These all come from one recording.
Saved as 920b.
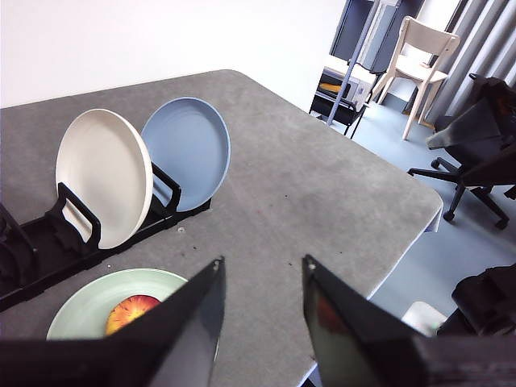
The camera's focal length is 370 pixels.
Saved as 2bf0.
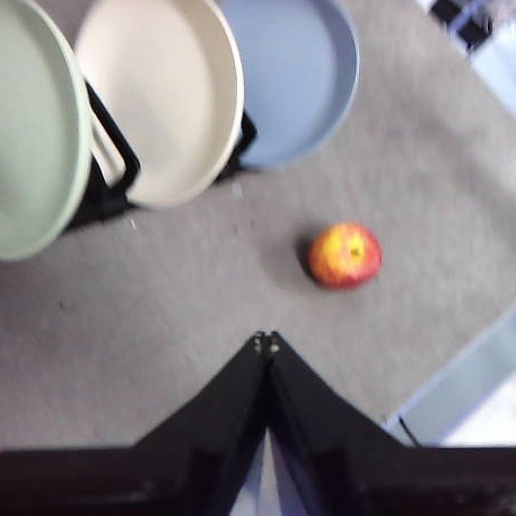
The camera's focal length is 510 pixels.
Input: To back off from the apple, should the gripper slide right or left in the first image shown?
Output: right
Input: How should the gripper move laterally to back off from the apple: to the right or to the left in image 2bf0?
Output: left
